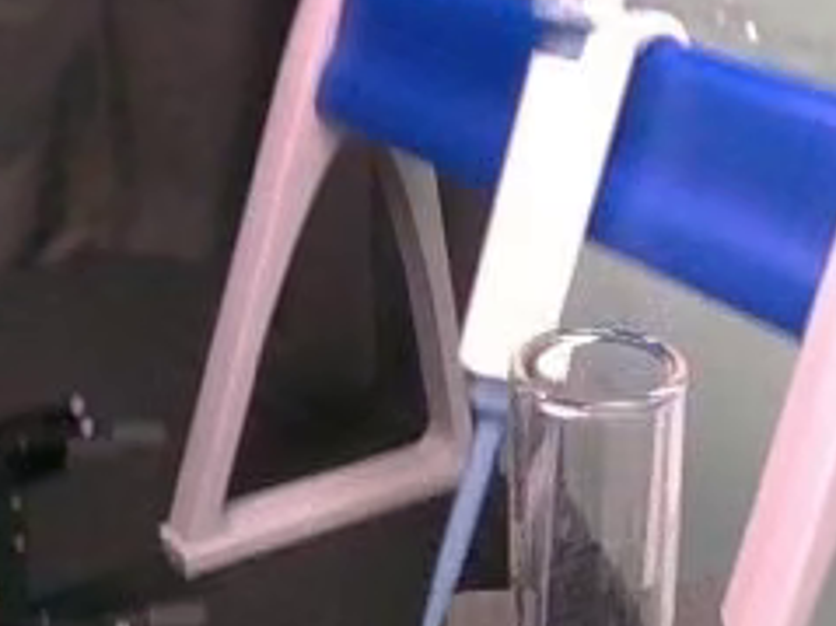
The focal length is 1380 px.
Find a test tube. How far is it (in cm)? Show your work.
Pixel: (575, 431)
Opposite edges: (519, 624), (669, 624)
Apparent size = 669 - 519 = 150 px
Physical size ≈ 1.5 cm
Depth = focal length × physical size / apparent size = 1380 × 1.5 / 150 = 13.8 cm
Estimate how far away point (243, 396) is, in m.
0.608
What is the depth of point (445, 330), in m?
0.667
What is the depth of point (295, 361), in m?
0.801
